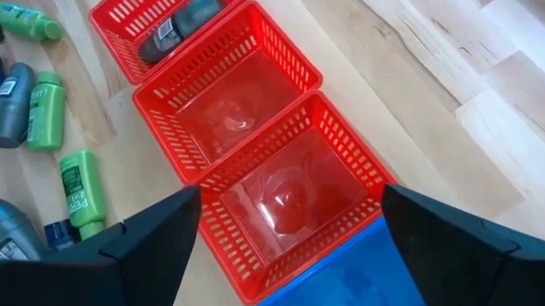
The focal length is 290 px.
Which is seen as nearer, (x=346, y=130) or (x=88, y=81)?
(x=346, y=130)

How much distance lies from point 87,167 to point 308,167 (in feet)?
0.80

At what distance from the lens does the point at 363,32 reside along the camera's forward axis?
306 millimetres

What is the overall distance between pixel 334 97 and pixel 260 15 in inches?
4.32

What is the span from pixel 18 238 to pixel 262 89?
312mm

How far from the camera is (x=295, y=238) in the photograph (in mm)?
279

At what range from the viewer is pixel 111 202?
1.069ft

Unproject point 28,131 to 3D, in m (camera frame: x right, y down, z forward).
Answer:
(-0.295, -0.026, 0.341)

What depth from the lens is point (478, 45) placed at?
0.919ft

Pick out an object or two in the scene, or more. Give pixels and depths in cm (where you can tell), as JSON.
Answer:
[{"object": "red baskets", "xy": [254, 127]}, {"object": "grey container", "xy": [182, 27], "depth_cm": 31.3}]

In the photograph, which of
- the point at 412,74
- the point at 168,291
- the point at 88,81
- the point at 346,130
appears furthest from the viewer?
the point at 88,81

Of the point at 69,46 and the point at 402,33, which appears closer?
the point at 402,33

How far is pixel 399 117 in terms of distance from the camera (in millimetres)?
283

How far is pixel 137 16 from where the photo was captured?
0.34 meters

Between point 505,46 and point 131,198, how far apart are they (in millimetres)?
418

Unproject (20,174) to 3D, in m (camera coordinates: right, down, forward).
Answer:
(-0.319, 0.028, 0.357)

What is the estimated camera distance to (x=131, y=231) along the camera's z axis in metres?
0.07

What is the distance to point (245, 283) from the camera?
236 millimetres
